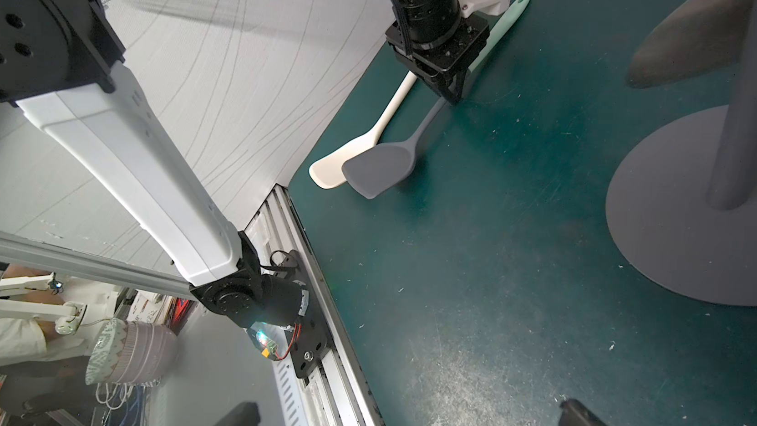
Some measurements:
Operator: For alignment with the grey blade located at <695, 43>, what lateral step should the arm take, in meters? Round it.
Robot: right: 0.14
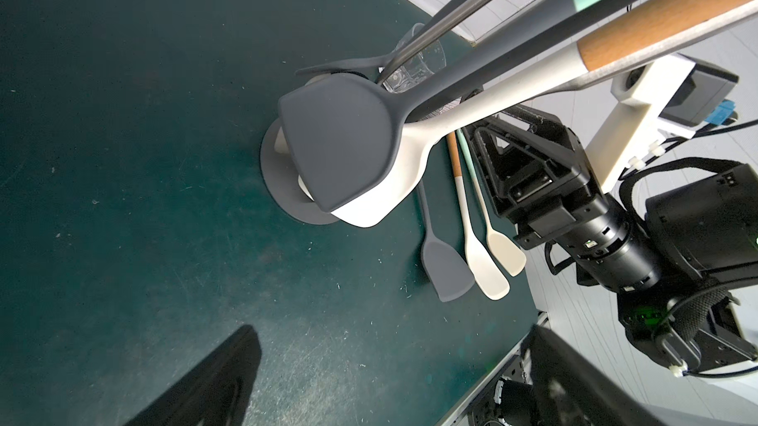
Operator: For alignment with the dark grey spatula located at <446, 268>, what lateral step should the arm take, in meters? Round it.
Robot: right: 0.08
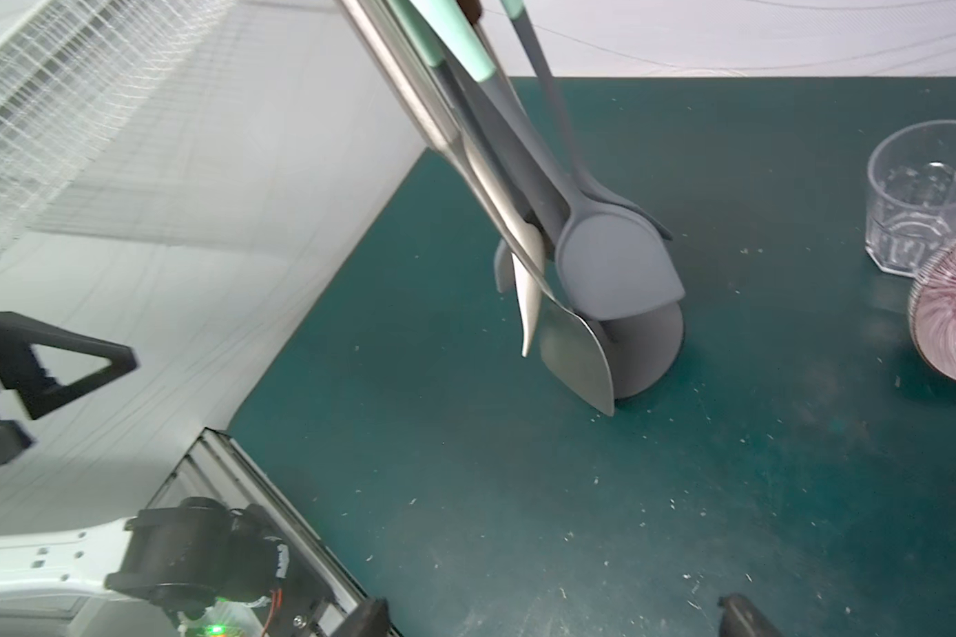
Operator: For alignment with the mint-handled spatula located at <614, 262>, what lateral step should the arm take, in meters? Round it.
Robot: right: 0.05
